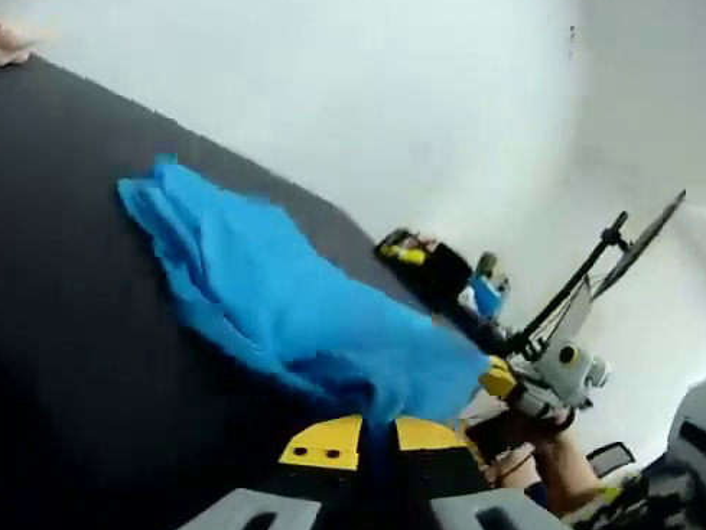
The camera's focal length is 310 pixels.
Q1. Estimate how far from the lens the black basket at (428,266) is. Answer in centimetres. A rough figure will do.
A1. Around 74 cm

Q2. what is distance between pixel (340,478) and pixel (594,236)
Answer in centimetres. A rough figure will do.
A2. Around 268 cm

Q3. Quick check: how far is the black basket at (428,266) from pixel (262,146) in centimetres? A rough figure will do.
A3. Around 51 cm

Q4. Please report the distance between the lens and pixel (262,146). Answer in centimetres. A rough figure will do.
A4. Around 70 cm

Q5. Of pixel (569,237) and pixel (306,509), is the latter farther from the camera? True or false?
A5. False

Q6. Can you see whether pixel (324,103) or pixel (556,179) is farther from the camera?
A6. Pixel (556,179)

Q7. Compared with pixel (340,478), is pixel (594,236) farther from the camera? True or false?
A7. True

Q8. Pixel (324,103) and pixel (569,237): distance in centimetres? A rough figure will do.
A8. Around 224 cm

